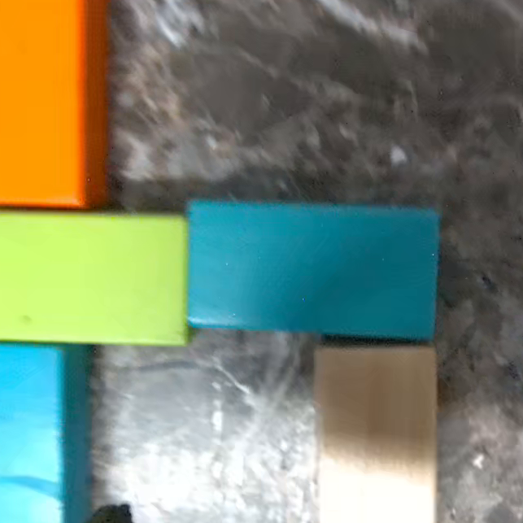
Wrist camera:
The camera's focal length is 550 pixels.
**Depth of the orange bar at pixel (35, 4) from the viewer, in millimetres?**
Approx. 132 millimetres

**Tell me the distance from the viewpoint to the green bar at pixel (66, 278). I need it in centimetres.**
Approx. 13.5 centimetres

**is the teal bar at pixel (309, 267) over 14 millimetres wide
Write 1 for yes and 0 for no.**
1

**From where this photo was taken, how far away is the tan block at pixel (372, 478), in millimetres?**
Approx. 136 millimetres

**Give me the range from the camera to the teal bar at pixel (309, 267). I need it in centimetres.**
Approx. 13.3 centimetres

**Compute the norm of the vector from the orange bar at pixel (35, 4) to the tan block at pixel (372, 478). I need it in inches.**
Approx. 5.3 inches

